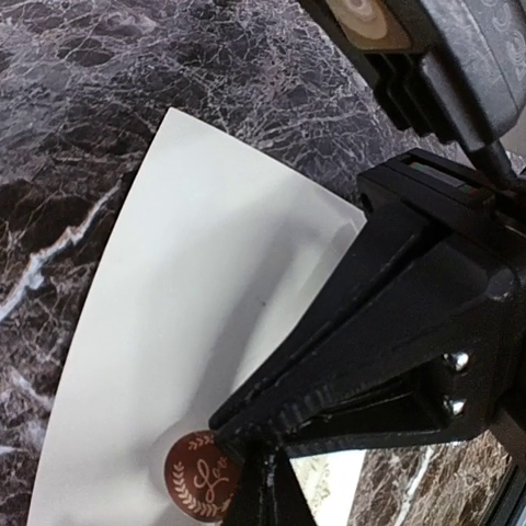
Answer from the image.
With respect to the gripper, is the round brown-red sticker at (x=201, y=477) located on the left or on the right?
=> Left
